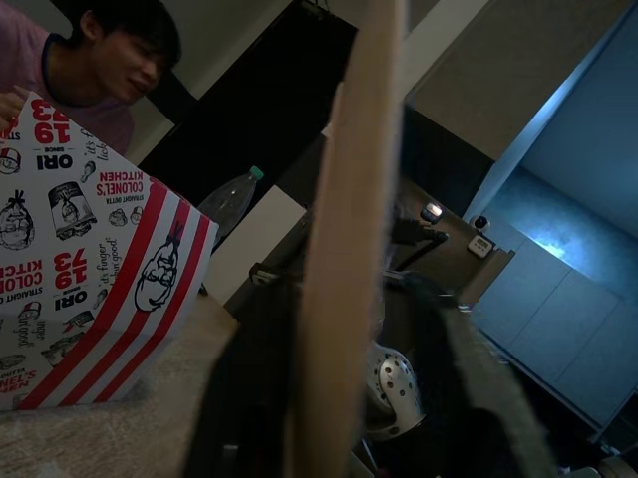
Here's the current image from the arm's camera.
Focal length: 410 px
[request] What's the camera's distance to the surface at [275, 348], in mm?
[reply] 73 mm
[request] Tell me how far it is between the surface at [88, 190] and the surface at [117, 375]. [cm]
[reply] 16.0 cm
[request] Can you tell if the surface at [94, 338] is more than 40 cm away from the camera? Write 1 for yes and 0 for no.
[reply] 0
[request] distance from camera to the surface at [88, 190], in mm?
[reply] 238 mm
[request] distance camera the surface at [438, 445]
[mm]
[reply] 71 mm
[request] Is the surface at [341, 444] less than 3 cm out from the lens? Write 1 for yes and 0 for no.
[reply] 0
